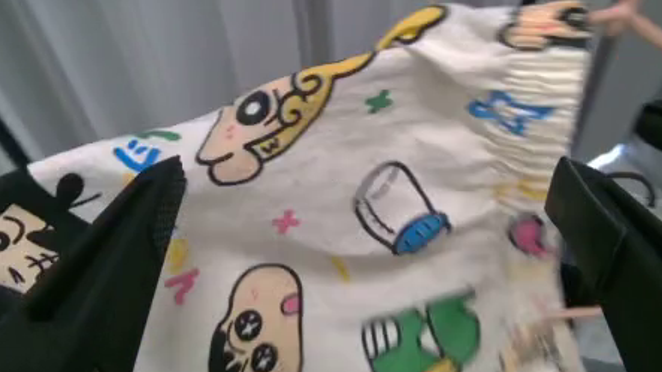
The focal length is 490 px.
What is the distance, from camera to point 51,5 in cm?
91.3

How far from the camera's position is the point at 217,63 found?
1.080 meters

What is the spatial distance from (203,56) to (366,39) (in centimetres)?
36.9

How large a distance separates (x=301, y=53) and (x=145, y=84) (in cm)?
35.1

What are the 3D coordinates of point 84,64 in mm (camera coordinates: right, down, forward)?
(-512, -251, 1011)

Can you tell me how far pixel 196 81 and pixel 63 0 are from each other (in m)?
0.296

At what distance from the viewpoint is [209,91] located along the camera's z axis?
112.5cm

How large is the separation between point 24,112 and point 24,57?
13.2cm

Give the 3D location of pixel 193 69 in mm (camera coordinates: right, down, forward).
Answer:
(-302, -256, 1077)

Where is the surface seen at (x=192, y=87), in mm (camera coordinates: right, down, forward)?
(-313, -222, 1104)

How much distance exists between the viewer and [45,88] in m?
1.028

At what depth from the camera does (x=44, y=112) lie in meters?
1.061

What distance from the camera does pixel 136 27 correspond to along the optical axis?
3.220 feet

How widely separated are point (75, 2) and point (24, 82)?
21.5 centimetres

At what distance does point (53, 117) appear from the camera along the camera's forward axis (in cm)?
107.4

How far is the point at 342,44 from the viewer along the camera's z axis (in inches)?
44.29

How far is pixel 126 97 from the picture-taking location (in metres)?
1.086
